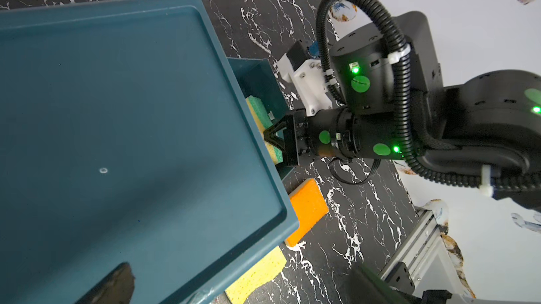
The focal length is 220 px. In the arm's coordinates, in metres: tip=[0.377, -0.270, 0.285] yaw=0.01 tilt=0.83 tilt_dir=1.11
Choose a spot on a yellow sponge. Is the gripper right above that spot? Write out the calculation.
Yellow sponge: pixel (270, 265)
Where the gripper would land: (208, 255)
Error right in the picture ≈ 0.175 m
Error up in the picture ≈ -0.060 m
Picture right, in the arm's axes = (cos(yaw), sin(yaw)) = (cos(0.01), sin(0.01)) = (1.000, 0.010)
Picture up, in the arm's axes = (-sin(yaw), cos(yaw)) = (-0.010, 1.000)
Move = error right × picture right + error up × picture up = 0.175 × (1.000, 0.010) + (-0.060) × (-0.010, 1.000) = (0.176, -0.058) m
New position = tip + move = (0.377, -0.270) + (0.176, -0.058) = (0.553, -0.328) m
Distance to move = √(0.176² + (-0.058)²) = 0.185 m
Lined up (within 0.02 m)? 0.185 ≥ 0.02, so no
